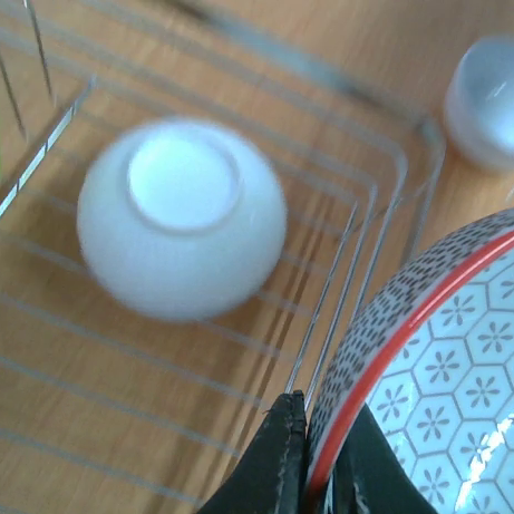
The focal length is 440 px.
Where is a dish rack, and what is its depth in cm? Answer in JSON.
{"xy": [110, 417], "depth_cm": 25.2}
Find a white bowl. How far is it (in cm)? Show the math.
Location: (182, 211)
Edges: (77, 219), (285, 219)
Apparent span = 285 - 77 = 208 px
Actual span ≈ 10.5 cm
Depth = focal length * actual span / apparent span = 440 * 10.5 / 208 = 22.2 cm
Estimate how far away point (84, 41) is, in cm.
31.5
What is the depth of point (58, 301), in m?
0.262
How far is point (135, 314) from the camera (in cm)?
27.1
